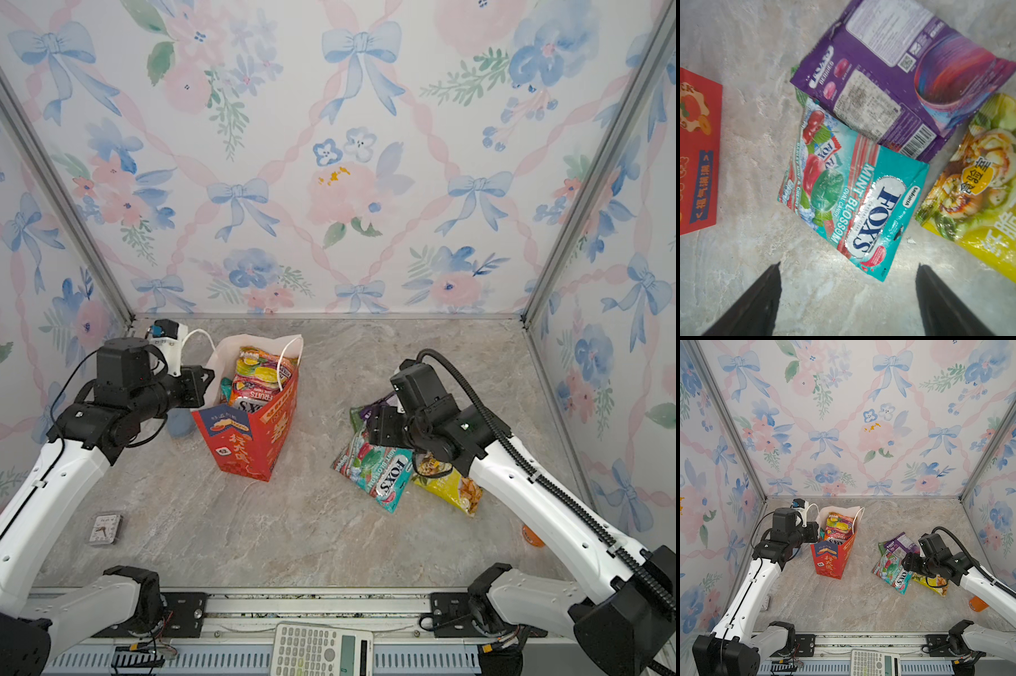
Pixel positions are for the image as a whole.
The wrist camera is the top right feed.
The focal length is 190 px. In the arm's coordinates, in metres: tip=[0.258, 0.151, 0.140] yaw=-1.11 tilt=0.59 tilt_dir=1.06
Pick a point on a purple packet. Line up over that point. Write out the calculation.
Purple packet: at (900, 81)
Where the gripper would land: (883, 222)
Gap right in the image ≈ 0.018 m
Gap up in the image ≈ 0.125 m
Image right, in the arm's axes = (cos(yaw), sin(yaw)) = (cos(-1.11), sin(-1.11)) = (0.445, -0.896)
Image up, in the arm's axes = (-sin(yaw), cos(yaw)) = (0.896, 0.445)
Move = gap right × image right + gap up × image up = 0.018 × (0.445, -0.896) + 0.125 × (0.896, 0.445) = (0.120, 0.039) m
Target = tip + move = (0.258, 0.151) + (0.120, 0.039) = (0.378, 0.190) m
Length of the move = √(0.120² + 0.039²) = 0.126 m
Already lined up (within 0.02 m)? 0.126 ≥ 0.02, so no
